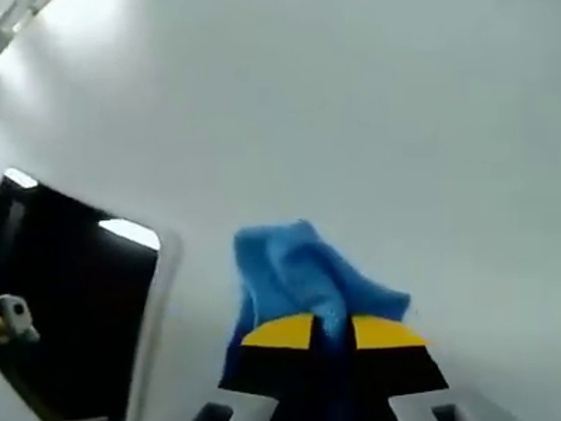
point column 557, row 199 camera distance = 128 mm.
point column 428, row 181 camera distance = 147 mm.
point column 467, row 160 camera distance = 149 mm.
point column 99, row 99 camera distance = 216 mm.
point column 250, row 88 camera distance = 191 mm.
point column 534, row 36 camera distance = 192 mm.
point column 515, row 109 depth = 158 mm.
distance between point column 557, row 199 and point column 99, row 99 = 360 mm.
